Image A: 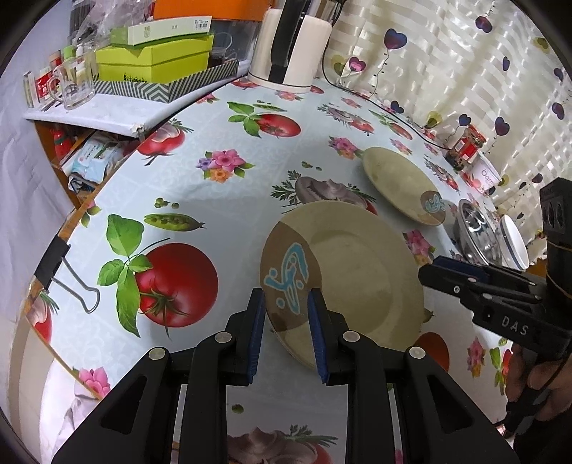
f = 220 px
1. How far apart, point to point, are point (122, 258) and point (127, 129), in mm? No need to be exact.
My estimate is 217 millimetres.
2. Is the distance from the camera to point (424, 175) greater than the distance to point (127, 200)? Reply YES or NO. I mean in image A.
YES.
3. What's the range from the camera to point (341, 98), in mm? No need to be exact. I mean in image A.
It's about 442 millimetres away.
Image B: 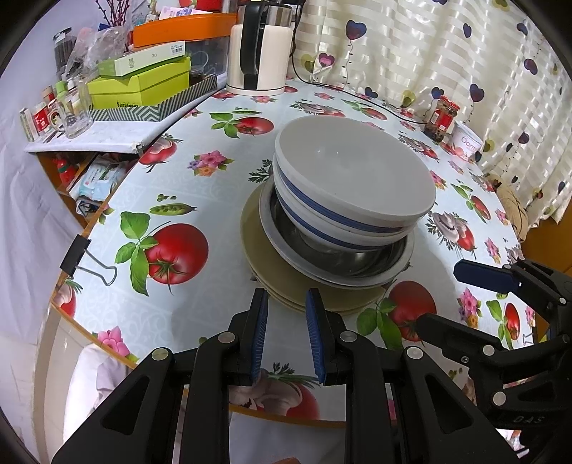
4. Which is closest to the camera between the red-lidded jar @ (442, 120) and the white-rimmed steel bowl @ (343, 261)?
The white-rimmed steel bowl, by the look of it.
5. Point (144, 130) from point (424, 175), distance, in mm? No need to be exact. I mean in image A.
About 439 millimetres.
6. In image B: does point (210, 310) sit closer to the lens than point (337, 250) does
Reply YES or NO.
NO.
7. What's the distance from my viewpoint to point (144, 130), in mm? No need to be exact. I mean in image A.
Around 242 millimetres.
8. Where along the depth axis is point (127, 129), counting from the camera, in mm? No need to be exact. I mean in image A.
228 millimetres.
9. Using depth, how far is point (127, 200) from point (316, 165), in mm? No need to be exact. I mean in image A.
Roughly 215 millimetres.
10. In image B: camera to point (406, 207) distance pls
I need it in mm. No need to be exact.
Depth: 105 millimetres.
